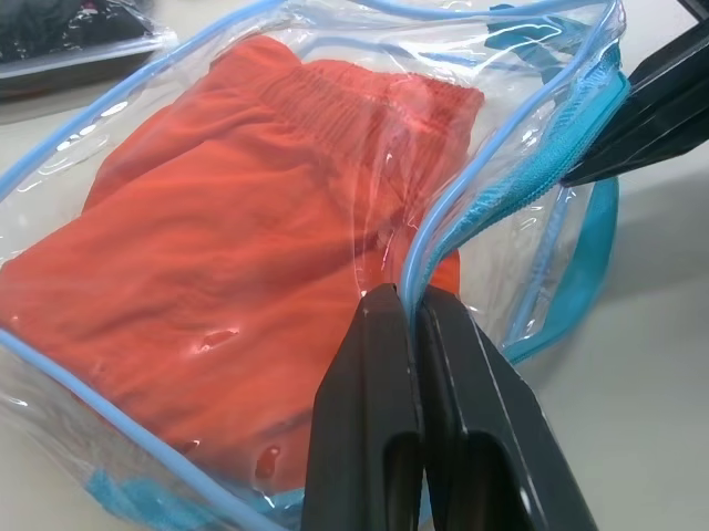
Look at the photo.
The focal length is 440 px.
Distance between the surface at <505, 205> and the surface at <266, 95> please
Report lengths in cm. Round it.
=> 13 centimeters.
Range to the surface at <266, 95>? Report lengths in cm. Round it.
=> 18 centimeters.
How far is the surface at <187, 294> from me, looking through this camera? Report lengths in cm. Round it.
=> 14 centimeters.
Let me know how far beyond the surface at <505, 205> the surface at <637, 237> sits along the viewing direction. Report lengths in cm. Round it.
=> 10 centimeters.
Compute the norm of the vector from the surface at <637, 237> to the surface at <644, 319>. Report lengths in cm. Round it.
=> 4 centimeters.
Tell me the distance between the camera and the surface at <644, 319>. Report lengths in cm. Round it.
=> 17 centimeters.
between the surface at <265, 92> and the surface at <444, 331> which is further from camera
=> The surface at <265, 92>.
